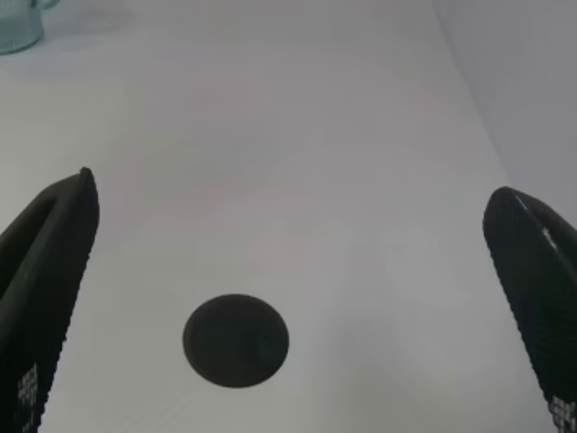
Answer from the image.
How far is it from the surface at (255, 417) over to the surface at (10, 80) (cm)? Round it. ~36 cm
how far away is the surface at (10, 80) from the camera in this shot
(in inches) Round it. It's 17 in away.
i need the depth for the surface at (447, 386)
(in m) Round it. Its depth is about 0.29 m.
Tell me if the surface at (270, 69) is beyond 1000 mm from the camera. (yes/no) No.
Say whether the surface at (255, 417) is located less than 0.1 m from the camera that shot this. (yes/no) No.
